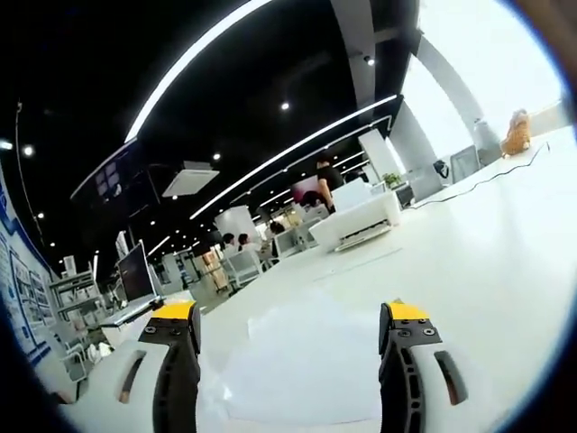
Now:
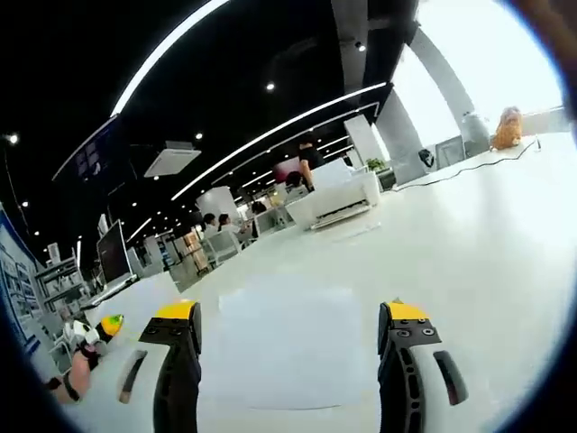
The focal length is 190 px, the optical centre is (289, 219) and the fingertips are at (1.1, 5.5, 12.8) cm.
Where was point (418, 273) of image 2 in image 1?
[440, 294]
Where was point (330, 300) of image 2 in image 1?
[347, 320]
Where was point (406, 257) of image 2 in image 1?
[428, 279]
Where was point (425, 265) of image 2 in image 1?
[445, 286]
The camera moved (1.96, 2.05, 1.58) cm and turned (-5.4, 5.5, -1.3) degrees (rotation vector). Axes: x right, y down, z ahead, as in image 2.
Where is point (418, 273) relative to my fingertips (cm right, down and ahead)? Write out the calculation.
In image 1: (440, 294)
Lens distortion: too large to triangulate
Depth ≈ 21.2 cm
Right of the camera ≈ 18.1 cm
Down from the camera ≈ 7.6 cm
From the fingertips = (right, down, depth) − fingertips = (18.1, 7.6, 21.2) − (1.1, 5.5, 12.8) = (17.0, 2.1, 8.4) cm
Between the fingers? no
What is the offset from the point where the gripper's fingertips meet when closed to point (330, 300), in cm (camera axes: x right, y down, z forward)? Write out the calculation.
In image 1: (347, 320)
Lens distortion: too large to triangulate
Depth ≈ 26.2 cm
Right of the camera ≈ 6.2 cm
Down from the camera ≈ 12.3 cm
From the fingertips = (right, down, depth) − fingertips = (6.2, 12.3, 26.2) − (1.1, 5.5, 12.8) = (5.1, 6.8, 13.4) cm
Between the fingers? no
